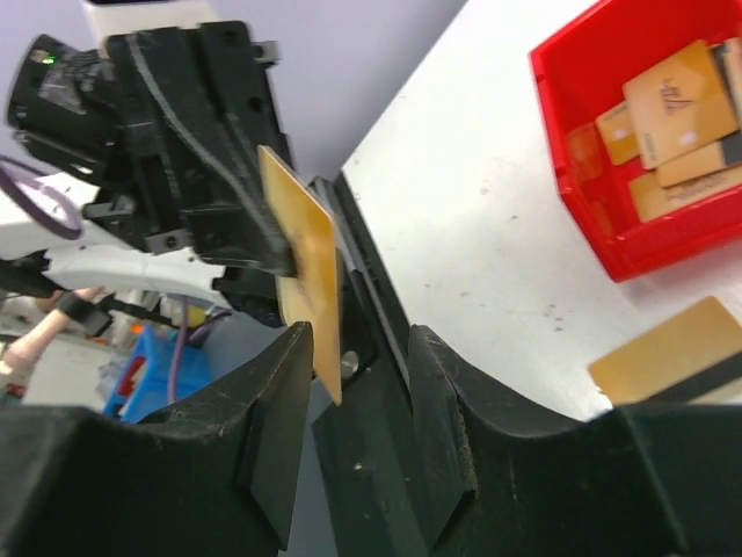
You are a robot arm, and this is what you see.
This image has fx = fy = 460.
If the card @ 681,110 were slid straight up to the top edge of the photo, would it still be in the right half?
Yes
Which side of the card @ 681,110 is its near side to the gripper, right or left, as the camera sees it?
Left
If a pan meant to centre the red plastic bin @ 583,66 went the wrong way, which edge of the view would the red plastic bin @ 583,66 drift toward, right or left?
Right
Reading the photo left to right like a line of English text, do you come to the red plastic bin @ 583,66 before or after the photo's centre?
After
